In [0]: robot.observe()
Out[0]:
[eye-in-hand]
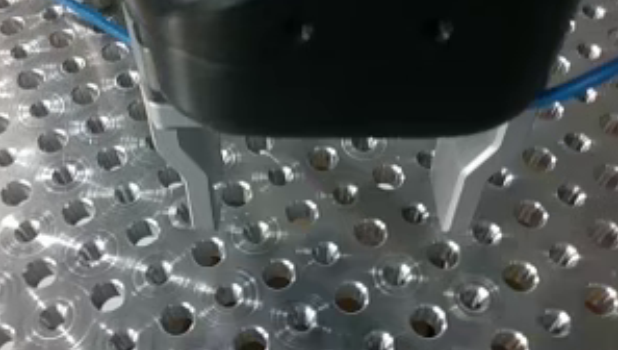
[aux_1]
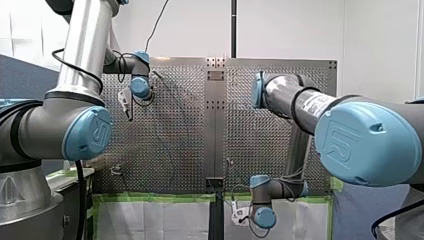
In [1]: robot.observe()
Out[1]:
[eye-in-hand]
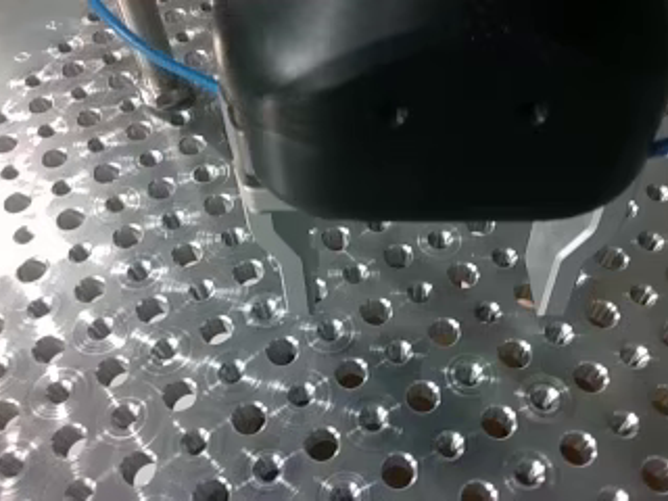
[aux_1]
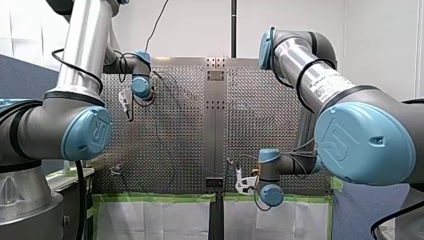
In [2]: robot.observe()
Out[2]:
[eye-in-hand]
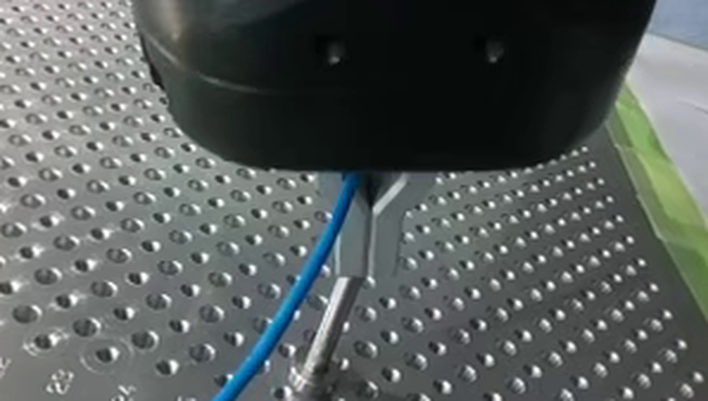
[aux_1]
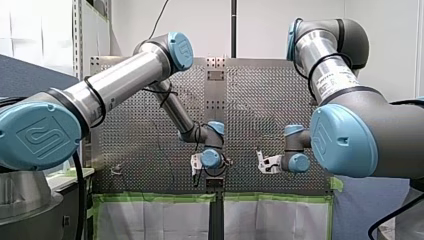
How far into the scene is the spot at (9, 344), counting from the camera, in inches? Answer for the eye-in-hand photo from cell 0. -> 6.1 in.
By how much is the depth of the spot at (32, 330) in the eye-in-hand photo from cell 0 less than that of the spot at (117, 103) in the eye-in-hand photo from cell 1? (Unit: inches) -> 3.0 in.
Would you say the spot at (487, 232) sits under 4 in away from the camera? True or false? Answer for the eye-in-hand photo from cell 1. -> False.
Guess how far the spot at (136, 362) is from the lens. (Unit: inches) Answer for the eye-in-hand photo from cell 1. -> 6.9 in.
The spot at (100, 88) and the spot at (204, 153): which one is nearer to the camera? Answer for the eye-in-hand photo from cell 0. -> The spot at (204, 153).
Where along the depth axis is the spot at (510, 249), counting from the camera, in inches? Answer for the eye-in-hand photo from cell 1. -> 7.4 in.
